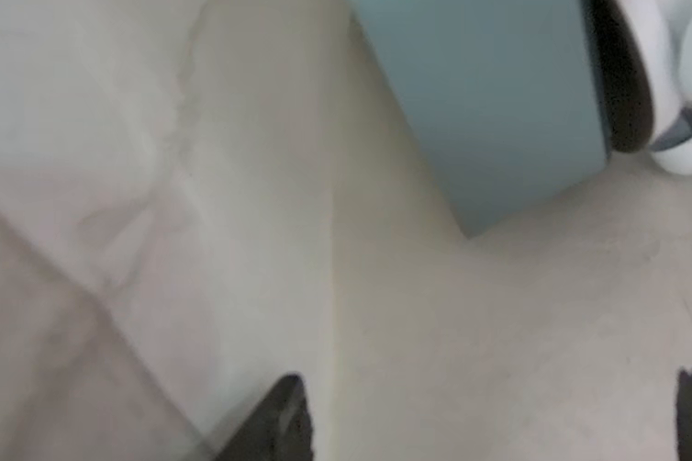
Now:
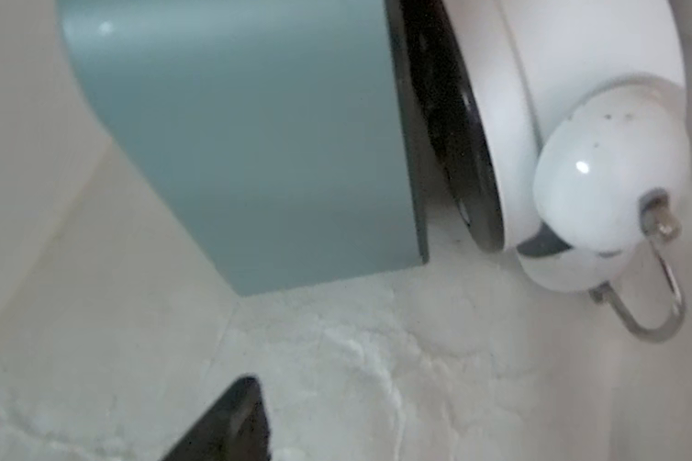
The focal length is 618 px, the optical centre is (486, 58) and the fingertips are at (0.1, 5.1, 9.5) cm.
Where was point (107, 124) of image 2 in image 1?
[376, 59]
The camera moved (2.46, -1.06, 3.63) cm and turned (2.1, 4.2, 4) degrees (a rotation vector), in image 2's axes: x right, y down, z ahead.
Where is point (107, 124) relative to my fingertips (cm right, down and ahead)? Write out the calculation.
In image 1: (376, 59)
Lens distortion: small
Without the rotation = (376, 59) rotated by (-2.1, -4.2, -4) degrees = (330, 91)
Parallax in x = 330 - 107 = 223 px
Pixels from centre = 330 - 486 = -156 px
Depth = (focal length * move right - pixels from centre * move ahead) / parallax = (618 * 2.46 - (-156) * 3.63) / 223 = (1520.28 - (-566.28)) / 223 = 2086.56 / 223 = 9.4 cm
Right of the camera = (x - centre x) * depth / focal length = (107 - 486) * 9.4 / 618 = -5.8 cm
Down from the camera = (y - centre y) * depth / focal length = (124 - 58) * 9.4 / 618 = 1.0 cm
Offset = (right, down, depth) - fingertips = (-5.8, 1.0, 9.4) - (0.1, 5.1, 9.5) = (-5.9, -4.1, -0.1) cm
Would the fingertips close on that exact spot? no
